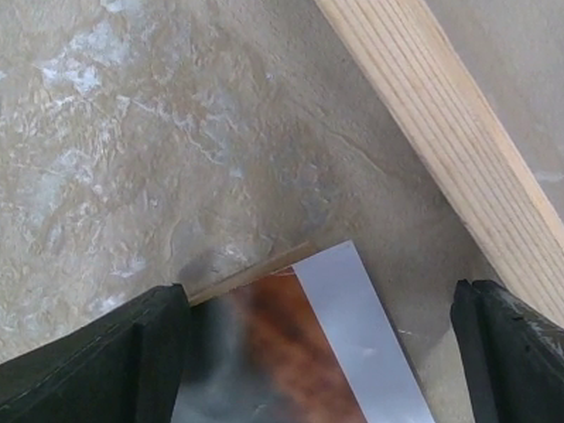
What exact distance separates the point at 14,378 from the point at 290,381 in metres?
0.074

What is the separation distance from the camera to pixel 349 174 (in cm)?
14.6

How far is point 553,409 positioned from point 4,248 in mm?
132

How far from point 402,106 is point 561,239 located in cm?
4.6

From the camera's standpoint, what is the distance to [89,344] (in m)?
0.106

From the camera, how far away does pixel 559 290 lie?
0.413 ft

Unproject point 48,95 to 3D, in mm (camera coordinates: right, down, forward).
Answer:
(-53, -27, 147)

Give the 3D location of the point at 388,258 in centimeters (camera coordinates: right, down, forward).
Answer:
(2.7, 1.2, 15.1)

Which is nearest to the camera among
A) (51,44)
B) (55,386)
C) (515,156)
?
(55,386)

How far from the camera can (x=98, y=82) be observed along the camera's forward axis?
0.145 meters

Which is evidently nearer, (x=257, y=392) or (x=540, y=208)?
(x=540, y=208)

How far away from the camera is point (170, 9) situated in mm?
139

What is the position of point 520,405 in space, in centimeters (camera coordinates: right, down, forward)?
(4.2, 3.4, 10.3)

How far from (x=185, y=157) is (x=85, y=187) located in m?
0.026

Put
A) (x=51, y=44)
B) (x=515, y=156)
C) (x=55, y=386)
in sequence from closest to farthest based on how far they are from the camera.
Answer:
(x=55, y=386), (x=515, y=156), (x=51, y=44)

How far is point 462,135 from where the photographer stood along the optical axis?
0.119 metres

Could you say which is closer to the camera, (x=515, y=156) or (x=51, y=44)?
(x=515, y=156)

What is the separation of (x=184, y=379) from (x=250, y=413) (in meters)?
0.019

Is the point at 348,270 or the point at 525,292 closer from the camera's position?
the point at 525,292

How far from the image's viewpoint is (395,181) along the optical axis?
14.5cm

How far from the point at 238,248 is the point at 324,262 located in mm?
22

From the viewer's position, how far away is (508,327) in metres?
0.112

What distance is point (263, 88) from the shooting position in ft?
0.466
